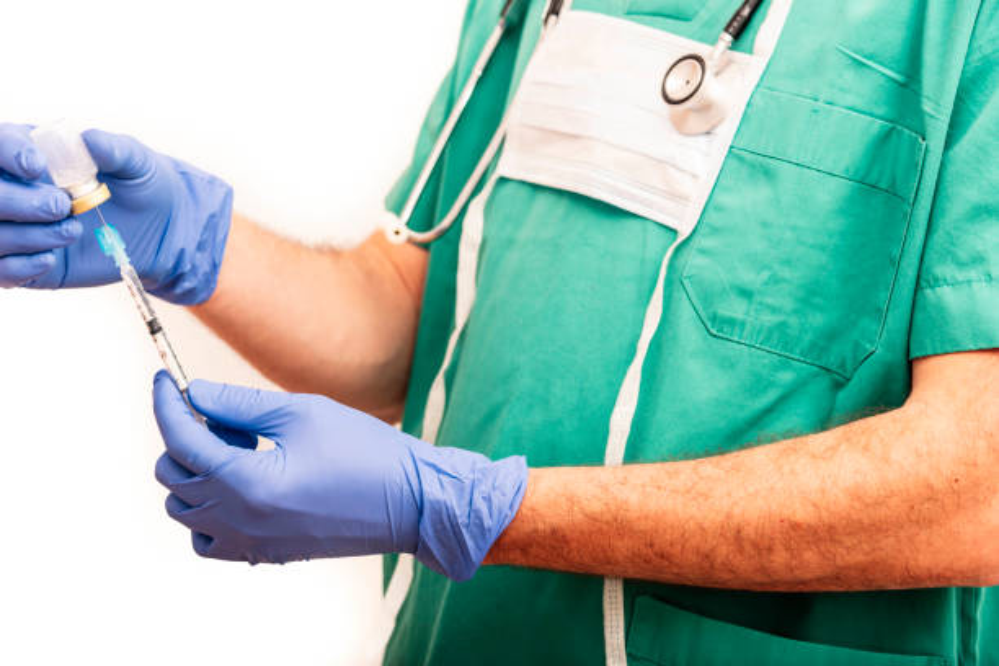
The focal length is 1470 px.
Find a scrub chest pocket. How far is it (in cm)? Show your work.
Pixel: (807, 232)
Edge pixels: (771, 350), (839, 108)
Apparent size = sqrt((839 - 771)**2 + (350 - 108)**2) = 251 px
Actual size ~ 14.0 cm
Distance from the camera = focal length * actual size / apparent size = 1470 * 14.0 / 251 = 82.0 cm
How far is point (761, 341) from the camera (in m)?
0.823
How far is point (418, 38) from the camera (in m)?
1.223
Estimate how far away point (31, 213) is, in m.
0.766
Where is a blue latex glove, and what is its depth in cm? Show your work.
Pixel: (324, 483)
Edge pixels: (164, 454), (513, 516)
Apparent size = sqrt((513 - 164)**2 + (516 - 454)**2) = 354 px
Actual size ~ 18.8 cm
Distance from the camera = focal length * actual size / apparent size = 1470 * 18.8 / 354 = 78.1 cm
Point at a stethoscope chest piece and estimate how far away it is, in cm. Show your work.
Pixel: (694, 97)
Edge pixels: (684, 56), (704, 133)
Apparent size = sqrt((704 - 684)**2 + (133 - 56)**2) = 80 px
Actual size ~ 4.5 cm
Distance from the camera = focal length * actual size / apparent size = 1470 * 4.5 / 80 = 82.7 cm
